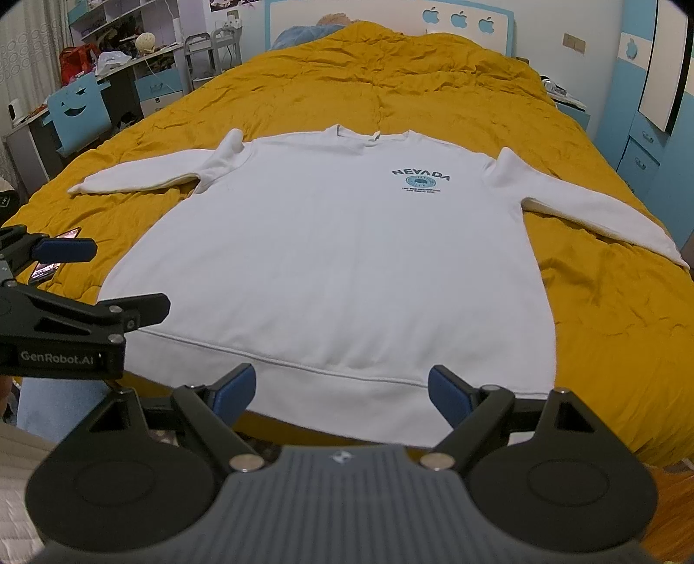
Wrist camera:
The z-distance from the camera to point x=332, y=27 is 1380 mm.
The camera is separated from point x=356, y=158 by 595 mm.
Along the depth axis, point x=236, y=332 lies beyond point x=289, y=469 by 257 mm.
